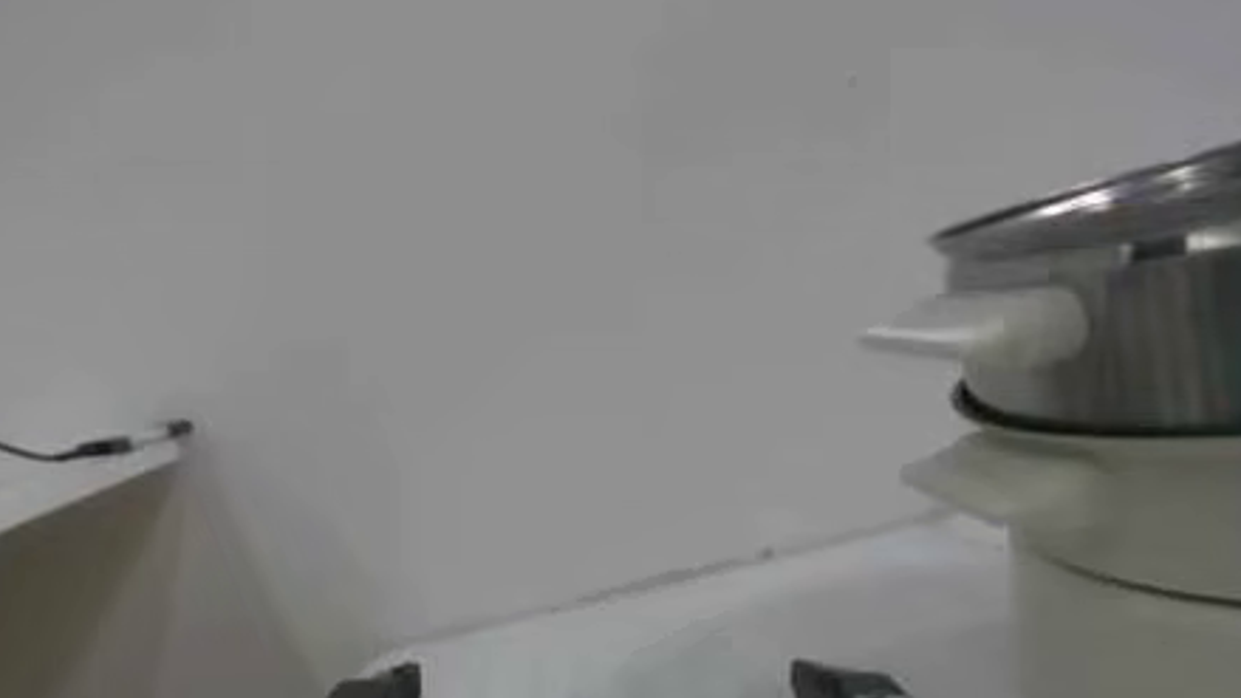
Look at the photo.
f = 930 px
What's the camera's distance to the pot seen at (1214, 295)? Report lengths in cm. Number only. 26.9
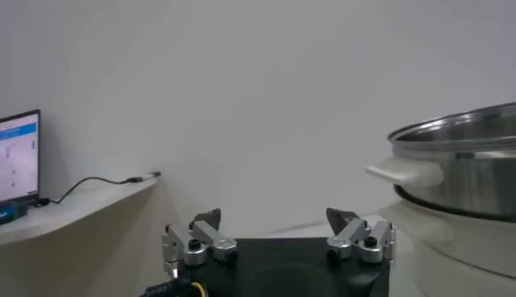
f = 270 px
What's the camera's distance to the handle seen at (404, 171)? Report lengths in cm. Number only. 28.6
